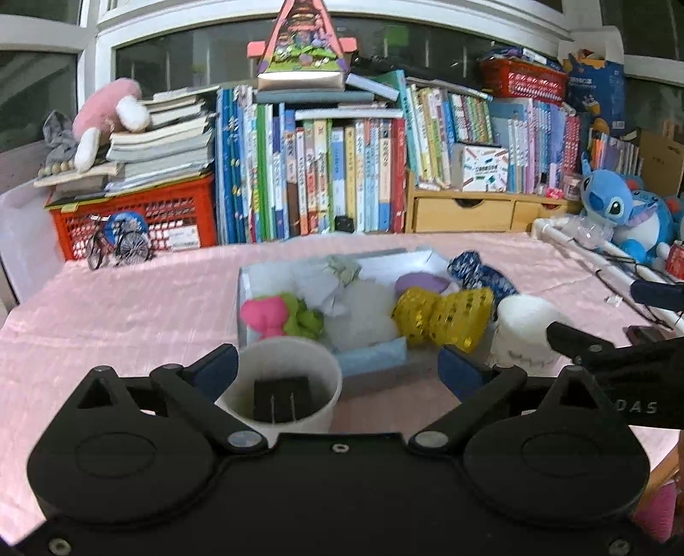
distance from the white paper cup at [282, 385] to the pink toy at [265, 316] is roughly 9 cm
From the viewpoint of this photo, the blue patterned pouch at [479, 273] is 33 cm away.
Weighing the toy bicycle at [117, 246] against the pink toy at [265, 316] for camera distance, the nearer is the pink toy.
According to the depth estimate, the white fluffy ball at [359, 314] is 30 cm from the camera.
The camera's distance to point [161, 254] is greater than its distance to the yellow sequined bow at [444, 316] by 25 cm.
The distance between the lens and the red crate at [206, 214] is 52 cm.
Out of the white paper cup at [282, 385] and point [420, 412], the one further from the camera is point [420, 412].
